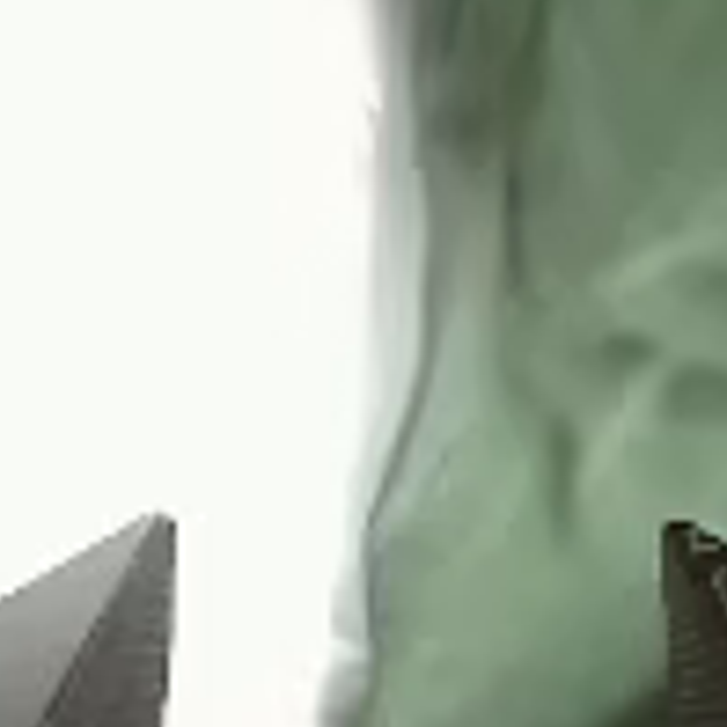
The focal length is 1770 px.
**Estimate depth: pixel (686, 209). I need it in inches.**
8.4 inches

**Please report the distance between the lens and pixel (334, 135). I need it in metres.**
0.180 metres

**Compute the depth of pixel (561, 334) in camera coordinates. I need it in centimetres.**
22.4 centimetres

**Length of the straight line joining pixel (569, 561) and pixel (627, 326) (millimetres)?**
56 millimetres

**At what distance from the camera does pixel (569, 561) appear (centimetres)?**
27.1 centimetres

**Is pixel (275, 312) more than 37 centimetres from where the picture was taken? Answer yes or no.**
no

